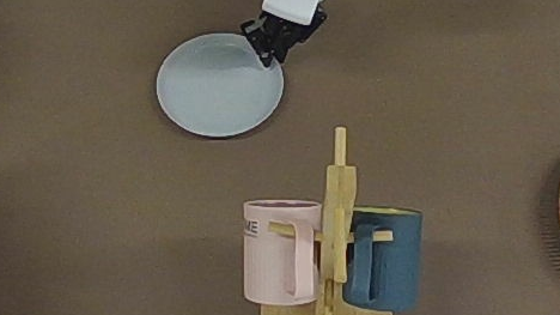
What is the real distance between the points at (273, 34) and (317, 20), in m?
0.074
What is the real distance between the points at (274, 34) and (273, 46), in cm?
2.0
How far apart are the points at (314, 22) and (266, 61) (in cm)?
9.5
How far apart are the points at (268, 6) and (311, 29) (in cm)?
18.0
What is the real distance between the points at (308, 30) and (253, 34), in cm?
10.1
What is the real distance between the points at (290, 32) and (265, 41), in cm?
4.1
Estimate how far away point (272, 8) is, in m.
0.909
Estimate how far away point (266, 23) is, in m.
1.009
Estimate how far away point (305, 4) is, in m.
0.911
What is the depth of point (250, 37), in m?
1.011
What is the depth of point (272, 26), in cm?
101.9
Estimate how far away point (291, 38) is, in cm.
106.2
